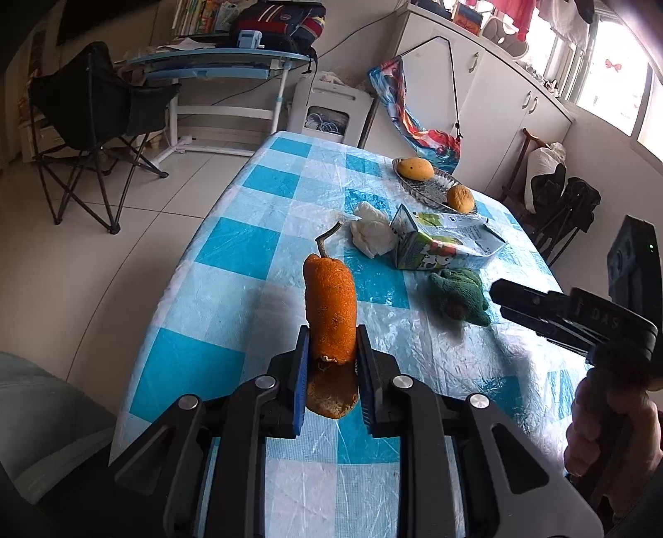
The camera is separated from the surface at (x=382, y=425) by 66 millimeters.
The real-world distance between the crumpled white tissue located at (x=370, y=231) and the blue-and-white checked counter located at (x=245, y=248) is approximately 107 millimeters.
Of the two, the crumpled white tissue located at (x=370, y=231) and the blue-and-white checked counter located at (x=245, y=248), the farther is the crumpled white tissue.
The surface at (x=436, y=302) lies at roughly 204 millimeters from the camera.
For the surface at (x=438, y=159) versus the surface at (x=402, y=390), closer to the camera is the surface at (x=402, y=390).
